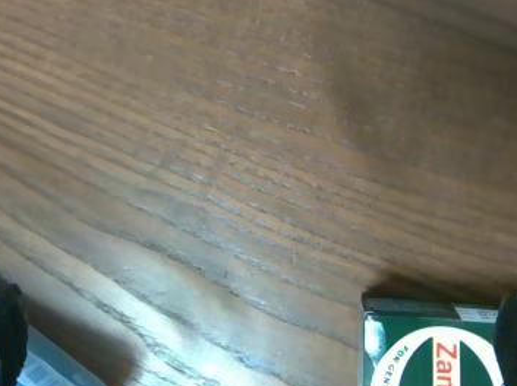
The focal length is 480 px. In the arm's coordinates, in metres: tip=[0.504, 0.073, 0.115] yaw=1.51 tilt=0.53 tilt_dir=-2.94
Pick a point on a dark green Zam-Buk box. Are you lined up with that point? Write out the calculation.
Dark green Zam-Buk box: at (431, 375)
Going straight down, the gripper lands at: (299, 250)
Error right in the picture: about 0.053 m
Error up in the picture: about -0.043 m
Picture right, in the arm's axes = (cos(yaw), sin(yaw)) = (cos(1.51), sin(1.51)) = (0.061, 0.998)
Picture up, in the arm's axes = (-sin(yaw), cos(yaw)) = (-0.998, 0.061)
Move = error right * picture right + error up * picture up = 0.053 * (0.061, 0.998) + (-0.043) * (-0.998, 0.061) = (0.046, 0.050) m
Goal = tip + move = (0.504, 0.073) + (0.046, 0.050) = (0.550, 0.123) m
Length of the move = sqrt(0.046^2 + 0.050^2) = 0.068 m
Lined up (within 0.02 m)? 0.068 >= 0.02, so no
